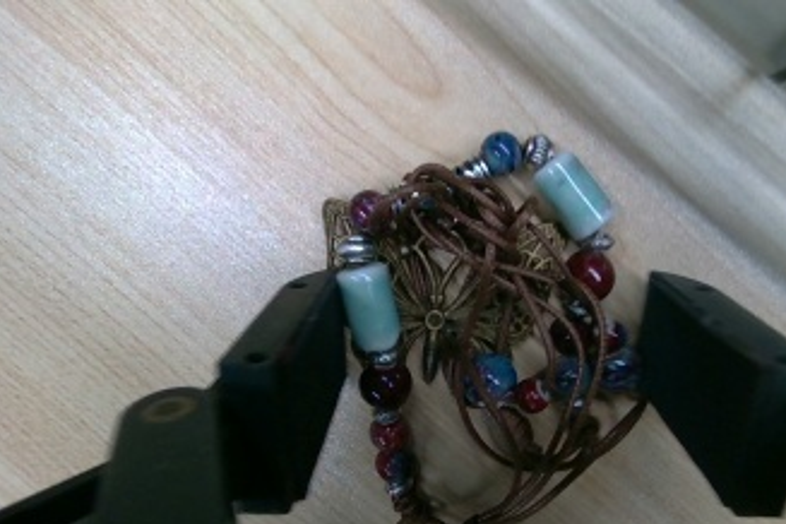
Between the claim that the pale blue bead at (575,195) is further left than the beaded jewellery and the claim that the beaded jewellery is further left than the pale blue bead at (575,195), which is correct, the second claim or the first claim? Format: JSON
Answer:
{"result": "the second claim"}
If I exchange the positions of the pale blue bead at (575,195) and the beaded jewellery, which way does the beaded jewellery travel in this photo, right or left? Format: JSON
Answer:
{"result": "right"}
